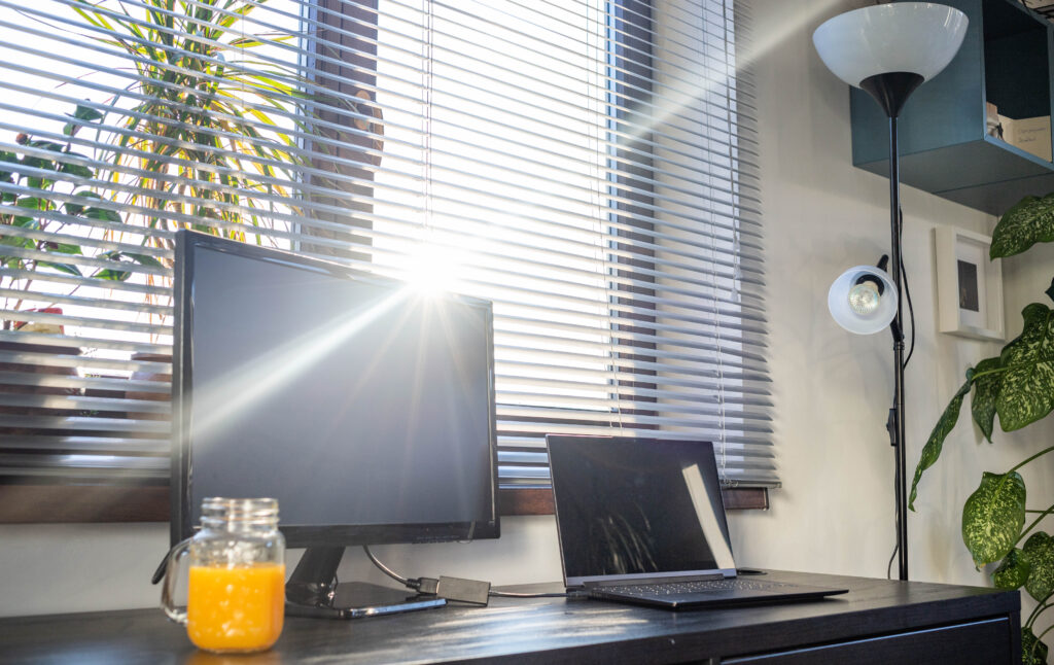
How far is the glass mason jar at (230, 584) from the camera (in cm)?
89.4
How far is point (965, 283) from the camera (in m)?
2.850
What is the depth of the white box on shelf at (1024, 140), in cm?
272.1
